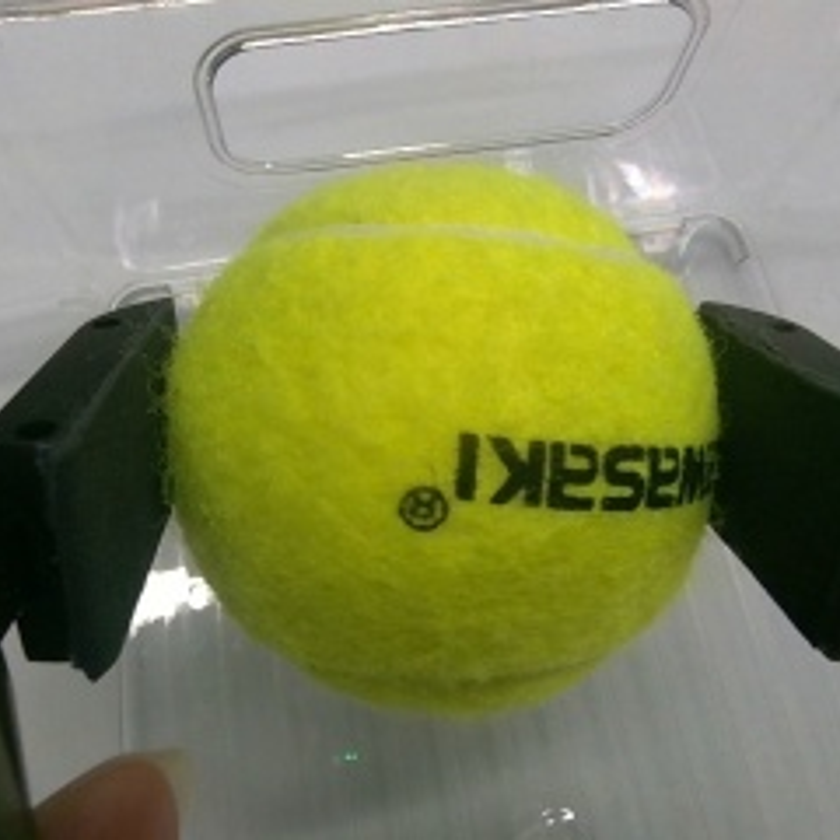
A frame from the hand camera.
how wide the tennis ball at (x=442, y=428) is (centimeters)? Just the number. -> 6.7
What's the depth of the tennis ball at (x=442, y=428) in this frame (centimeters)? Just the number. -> 7.7
